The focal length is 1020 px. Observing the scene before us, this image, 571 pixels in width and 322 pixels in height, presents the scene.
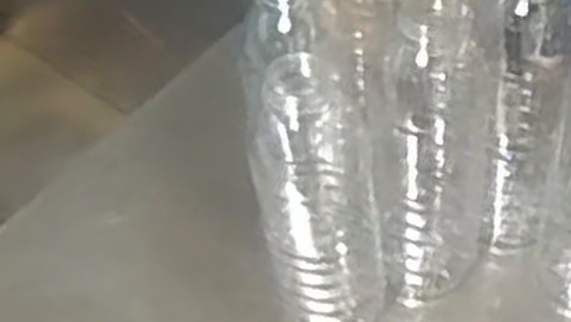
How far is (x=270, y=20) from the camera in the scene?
50.3 centimetres

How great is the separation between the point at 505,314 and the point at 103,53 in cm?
72.4

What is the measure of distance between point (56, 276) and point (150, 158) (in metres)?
0.097

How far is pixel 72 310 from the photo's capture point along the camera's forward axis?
611 mm

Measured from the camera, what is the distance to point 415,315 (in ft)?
1.982

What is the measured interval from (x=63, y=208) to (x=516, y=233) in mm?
283

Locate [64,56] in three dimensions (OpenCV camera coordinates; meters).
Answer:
(-0.260, -0.123, 1.206)

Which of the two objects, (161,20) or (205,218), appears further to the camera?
(161,20)

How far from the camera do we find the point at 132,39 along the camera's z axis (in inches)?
47.15

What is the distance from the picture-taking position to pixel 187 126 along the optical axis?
66.9 centimetres

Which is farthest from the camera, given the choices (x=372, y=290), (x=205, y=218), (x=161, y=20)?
(x=161, y=20)

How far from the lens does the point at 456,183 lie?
1.928 ft

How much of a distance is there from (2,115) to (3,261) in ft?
1.967

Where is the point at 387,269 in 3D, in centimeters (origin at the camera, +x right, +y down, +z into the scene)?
(5.9, 6.3, 59.6)

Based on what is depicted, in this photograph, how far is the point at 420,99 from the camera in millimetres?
573

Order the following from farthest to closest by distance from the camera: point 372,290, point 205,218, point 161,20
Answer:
point 161,20, point 205,218, point 372,290

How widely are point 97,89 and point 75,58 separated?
0.047m

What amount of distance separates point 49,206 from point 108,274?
6.9cm

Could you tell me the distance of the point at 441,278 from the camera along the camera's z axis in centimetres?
60.2

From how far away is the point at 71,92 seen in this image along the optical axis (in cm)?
122.7

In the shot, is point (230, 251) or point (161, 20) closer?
point (230, 251)

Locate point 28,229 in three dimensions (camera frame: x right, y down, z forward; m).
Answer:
(-0.162, 0.043, 0.648)
